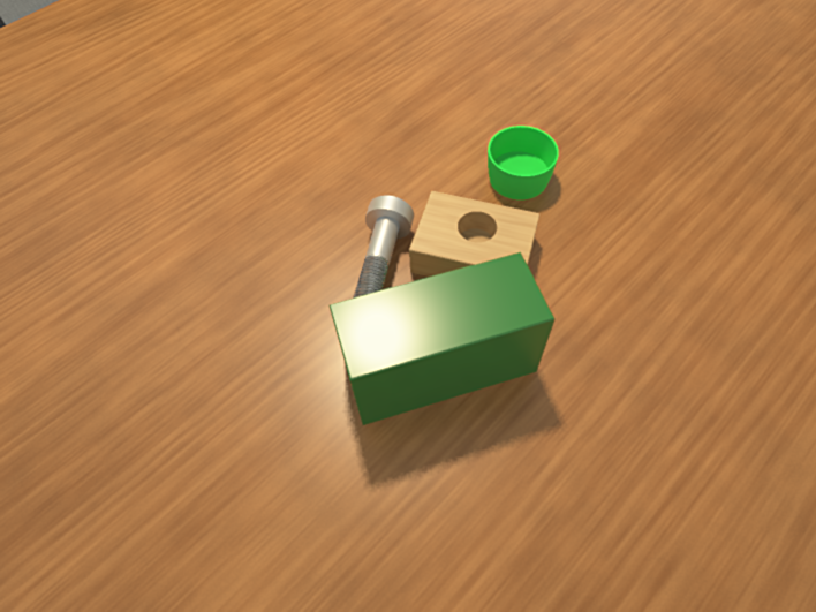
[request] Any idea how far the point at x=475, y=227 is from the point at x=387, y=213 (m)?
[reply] 0.059 m
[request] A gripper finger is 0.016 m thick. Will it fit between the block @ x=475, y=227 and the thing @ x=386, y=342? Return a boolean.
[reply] False
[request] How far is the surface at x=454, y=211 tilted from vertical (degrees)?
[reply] 89 degrees
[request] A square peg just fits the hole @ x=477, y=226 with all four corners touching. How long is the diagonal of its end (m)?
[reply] 0.025 m
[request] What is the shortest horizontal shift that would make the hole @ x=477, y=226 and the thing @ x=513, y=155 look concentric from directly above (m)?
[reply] 0.072 m
